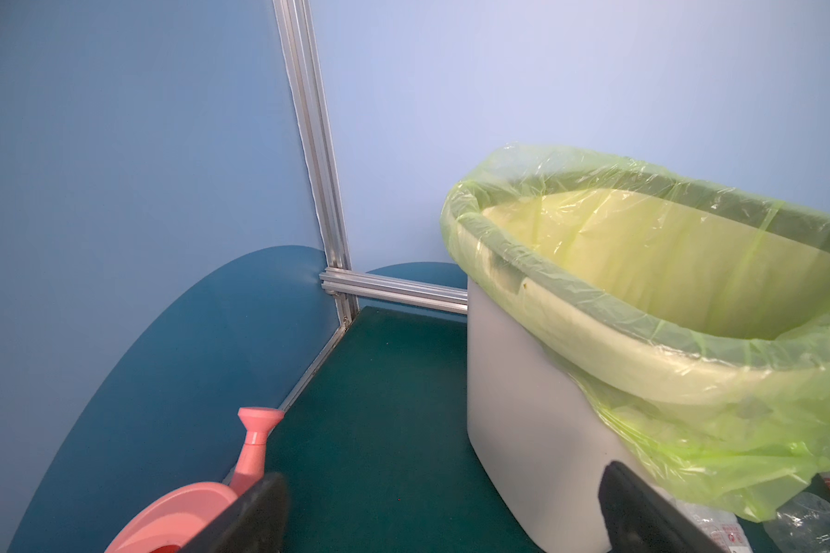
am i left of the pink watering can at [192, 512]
No.
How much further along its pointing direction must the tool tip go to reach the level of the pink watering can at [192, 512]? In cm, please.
8.6 cm.
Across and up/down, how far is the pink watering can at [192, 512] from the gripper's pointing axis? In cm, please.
Left by 18.9 cm, down by 15.8 cm.
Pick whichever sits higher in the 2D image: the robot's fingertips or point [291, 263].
Point [291, 263].
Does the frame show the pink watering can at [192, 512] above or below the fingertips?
Below.
